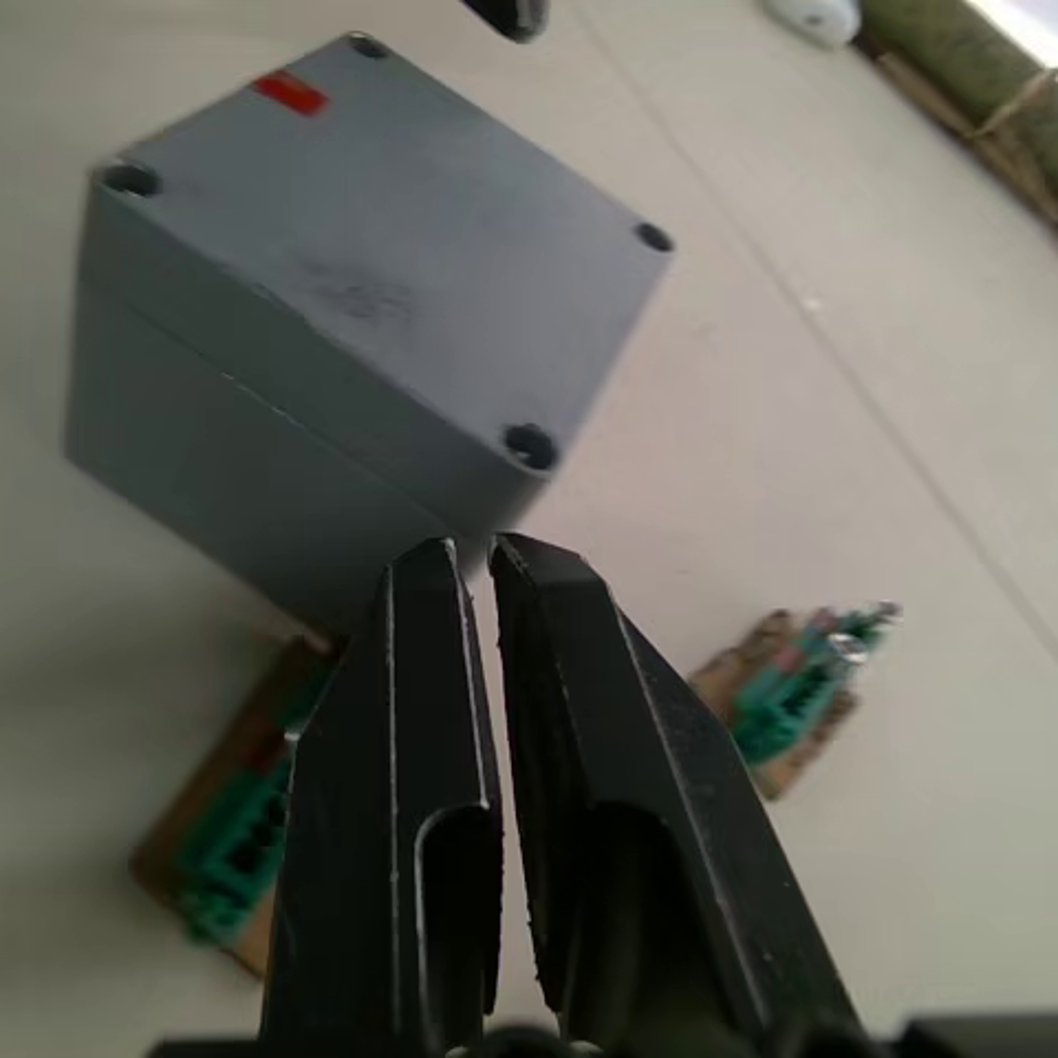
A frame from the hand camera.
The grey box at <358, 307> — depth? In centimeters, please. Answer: ~11 cm
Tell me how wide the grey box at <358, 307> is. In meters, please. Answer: ~0.07 m
